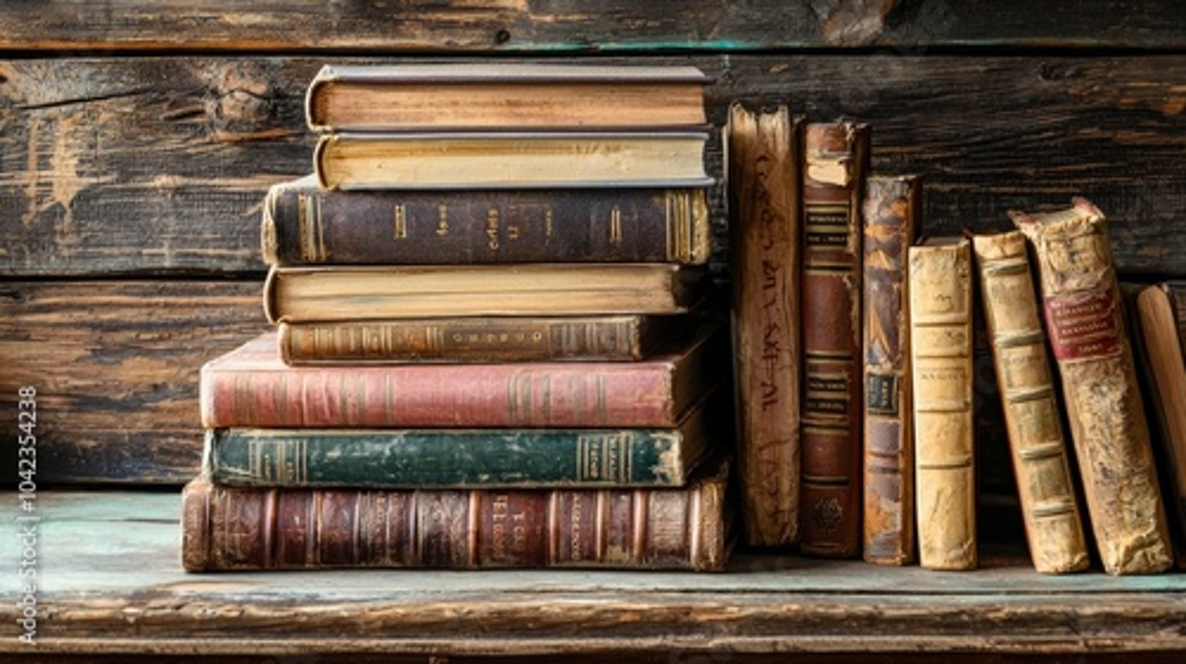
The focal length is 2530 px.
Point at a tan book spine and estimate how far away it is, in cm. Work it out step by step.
Position in the image: (764, 318)
Opposite edges: (760, 115), (774, 546)
Span in pixels = √((774 − 760)² + (546 − 115)²) = 431 px
Actual span ≈ 20.4 cm
Depth = focal length × actual span ÷ span in pixels = 2530 × 20.4 ÷ 431 = 119.7 cm
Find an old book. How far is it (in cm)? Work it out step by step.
Position in the image: (456, 530)
Opposite edges: (181, 525), (727, 525)
Span in pixels = 727 − 181 = 546 px
Actual span ≈ 25.1 cm
Depth = focal length × actual span ÷ span in pixels = 2530 × 25.1 ÷ 546 = 116.3 cm
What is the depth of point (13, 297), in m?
1.360
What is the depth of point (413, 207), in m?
1.151
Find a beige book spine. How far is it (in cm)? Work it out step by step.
Position in the image: (1101, 385)
Opposite edges: (1059, 209), (1139, 570)
Span in pixels = √((1139 − 1059)² + (570 − 209)²) = 370 px
Actual span ≈ 16.7 cm
Depth = focal length × actual span ÷ span in pixels = 2530 × 16.7 ÷ 370 = 114.2 cm
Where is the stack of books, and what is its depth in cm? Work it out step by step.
Position in the image: (477, 335)
Opposite edges: (283, 567), (696, 74)
Span in pixels = √((696 − 283)² + (567 − 74)²) = 643 px
Actual span ≈ 29.4 cm
Depth = focal length × actual span ÷ span in pixels = 2530 × 29.4 ÷ 643 = 115.7 cm
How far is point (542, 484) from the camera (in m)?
1.155
